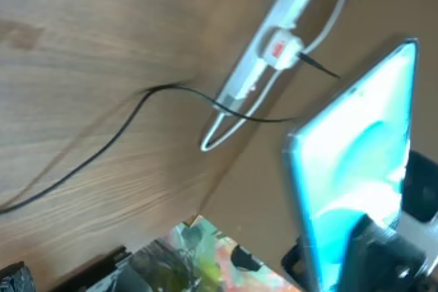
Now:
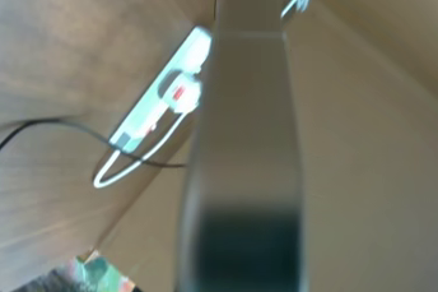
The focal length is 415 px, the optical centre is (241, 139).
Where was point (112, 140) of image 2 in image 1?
[219, 101]
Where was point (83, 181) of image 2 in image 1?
[192, 146]
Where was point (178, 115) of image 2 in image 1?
[274, 72]
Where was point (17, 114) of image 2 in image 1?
[145, 81]
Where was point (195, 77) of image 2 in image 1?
[292, 32]
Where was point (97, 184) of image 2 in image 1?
[204, 148]
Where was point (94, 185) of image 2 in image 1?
[201, 149]
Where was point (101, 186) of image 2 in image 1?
[207, 150]
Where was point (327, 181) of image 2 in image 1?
[426, 129]
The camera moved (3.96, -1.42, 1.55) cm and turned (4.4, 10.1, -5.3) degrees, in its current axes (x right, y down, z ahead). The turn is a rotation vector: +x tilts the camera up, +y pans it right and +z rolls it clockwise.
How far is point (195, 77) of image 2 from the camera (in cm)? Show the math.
In image 1: (292, 32)
Lens distortion: small
Corrected for the turn = (292, 32) rotated by (-4.4, -10.1, 5.3) degrees = (226, 68)
Parallax in x = 226 − 195 = 31 px
Pixels from centre = 226 − 241 = -15 px
Depth = (focal length × move right − pixels from centre × move ahead) / parallax = (415 × 3.96 − (-15) × 1.55) / 31 = (1643.4 − (-23.25)) / 31 = 1666.65 / 31 = 53.8 cm
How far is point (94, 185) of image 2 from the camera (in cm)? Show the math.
In image 1: (201, 149)
Lens distortion: small
Corrected for the turn = (201, 149) rotated by (-4.4, -10.1, 5.3) degrees = (122, 175)
Parallax in x = 122 − 94 = 28 px
Pixels from centre = 122 − 241 = -119 px
Depth = (focal length × move right − pixels from centre × move ahead) / parallax = (415 × 3.96 − (-119) × 1.55) / 28 = (1643.4 − (-184.45)) / 28 = 1827.85 / 28 = 65.3 cm
